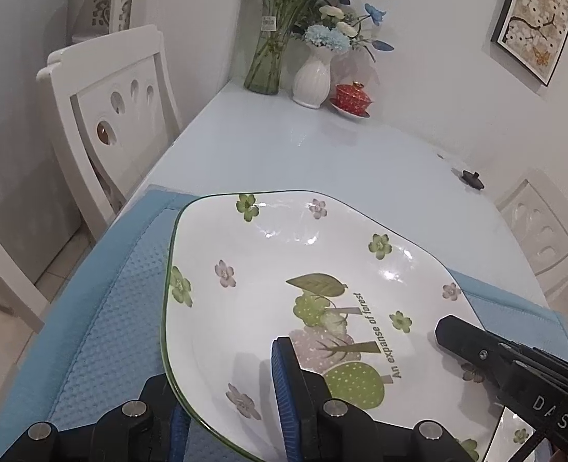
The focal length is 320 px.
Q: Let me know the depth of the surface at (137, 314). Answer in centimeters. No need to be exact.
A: 22 centimeters
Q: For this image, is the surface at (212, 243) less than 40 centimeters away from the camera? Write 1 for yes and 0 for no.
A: 1
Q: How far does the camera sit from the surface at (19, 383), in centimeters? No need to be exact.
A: 14 centimeters
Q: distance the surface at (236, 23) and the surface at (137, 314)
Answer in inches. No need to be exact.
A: 28 inches
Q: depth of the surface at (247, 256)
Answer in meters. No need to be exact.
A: 0.17 meters
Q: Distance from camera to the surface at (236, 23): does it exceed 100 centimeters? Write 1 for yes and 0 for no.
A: 0
